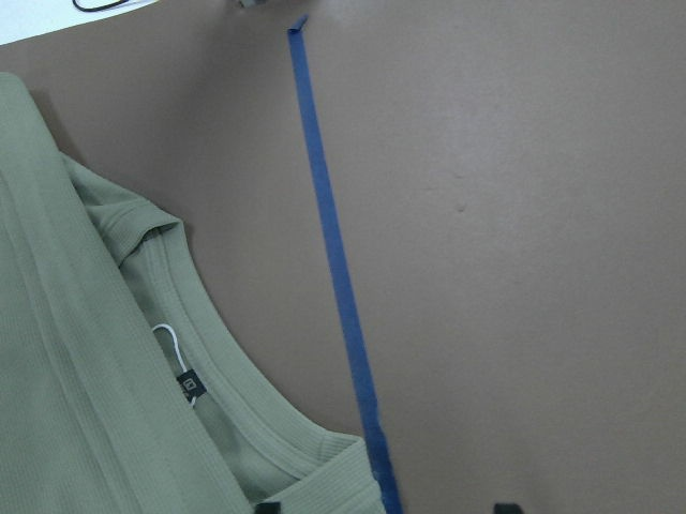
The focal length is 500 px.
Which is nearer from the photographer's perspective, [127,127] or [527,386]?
[527,386]

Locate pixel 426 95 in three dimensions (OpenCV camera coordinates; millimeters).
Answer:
(51, -100, 309)

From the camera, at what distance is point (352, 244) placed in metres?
0.279

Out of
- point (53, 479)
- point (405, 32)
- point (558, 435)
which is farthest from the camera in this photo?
point (405, 32)

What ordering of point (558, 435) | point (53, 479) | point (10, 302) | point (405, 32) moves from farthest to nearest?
point (405, 32)
point (10, 302)
point (53, 479)
point (558, 435)

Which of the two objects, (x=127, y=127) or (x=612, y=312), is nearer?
(x=612, y=312)

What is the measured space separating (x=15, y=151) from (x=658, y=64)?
415 millimetres

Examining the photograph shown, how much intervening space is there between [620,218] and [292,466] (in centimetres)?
21.3

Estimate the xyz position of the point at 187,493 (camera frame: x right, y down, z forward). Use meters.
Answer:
(-0.076, 0.116, 0.240)

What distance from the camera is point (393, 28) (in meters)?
0.332

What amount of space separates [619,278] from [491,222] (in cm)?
7.0

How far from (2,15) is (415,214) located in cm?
54.9

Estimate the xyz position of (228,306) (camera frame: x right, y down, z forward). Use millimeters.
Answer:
(-64, 29, 275)

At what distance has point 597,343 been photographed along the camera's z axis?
0.244 m

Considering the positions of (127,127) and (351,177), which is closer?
(351,177)

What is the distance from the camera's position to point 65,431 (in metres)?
0.260

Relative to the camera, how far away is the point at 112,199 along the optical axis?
309mm

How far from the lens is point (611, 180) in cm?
27.4

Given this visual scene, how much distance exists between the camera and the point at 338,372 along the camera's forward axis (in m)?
0.254

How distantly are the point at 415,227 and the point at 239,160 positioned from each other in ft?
0.387

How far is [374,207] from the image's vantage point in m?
0.286

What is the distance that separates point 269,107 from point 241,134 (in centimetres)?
2.6

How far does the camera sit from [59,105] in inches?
13.56
